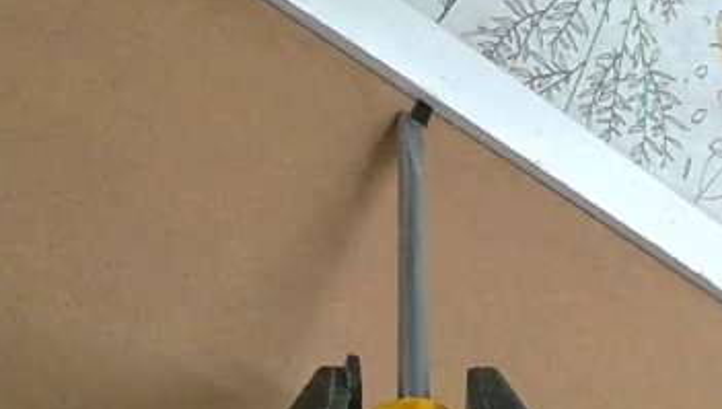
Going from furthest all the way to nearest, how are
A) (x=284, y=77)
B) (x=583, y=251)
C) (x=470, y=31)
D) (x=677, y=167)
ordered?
(x=677, y=167)
(x=470, y=31)
(x=583, y=251)
(x=284, y=77)

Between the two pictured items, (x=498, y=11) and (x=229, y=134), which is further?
(x=498, y=11)

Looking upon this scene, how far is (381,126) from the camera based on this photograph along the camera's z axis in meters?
0.21

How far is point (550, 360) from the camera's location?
21.6cm

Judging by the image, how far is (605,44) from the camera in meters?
0.27

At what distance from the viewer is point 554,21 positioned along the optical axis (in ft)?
0.85

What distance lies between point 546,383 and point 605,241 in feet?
0.14

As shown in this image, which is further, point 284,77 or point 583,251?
point 583,251

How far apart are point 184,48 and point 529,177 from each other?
90 millimetres

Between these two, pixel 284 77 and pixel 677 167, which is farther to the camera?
pixel 677 167

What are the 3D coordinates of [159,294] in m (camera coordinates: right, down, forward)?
(-0.040, 0.018, 0.180)

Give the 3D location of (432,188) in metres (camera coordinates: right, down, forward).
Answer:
(0.018, -0.004, 0.212)

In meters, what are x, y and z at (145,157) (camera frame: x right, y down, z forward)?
(-0.043, -0.009, 0.184)

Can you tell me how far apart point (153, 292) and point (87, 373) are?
0.02m

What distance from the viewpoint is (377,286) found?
20.0 centimetres

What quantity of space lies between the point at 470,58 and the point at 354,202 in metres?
0.05

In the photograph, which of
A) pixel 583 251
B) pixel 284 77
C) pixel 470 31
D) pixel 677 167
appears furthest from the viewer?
pixel 677 167

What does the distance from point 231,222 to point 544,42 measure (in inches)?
4.63

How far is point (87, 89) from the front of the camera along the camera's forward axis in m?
0.18

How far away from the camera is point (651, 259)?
9.31 inches

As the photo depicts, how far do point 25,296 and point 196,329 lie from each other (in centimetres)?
3.3

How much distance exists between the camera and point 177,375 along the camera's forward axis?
0.18m

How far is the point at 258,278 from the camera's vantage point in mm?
189
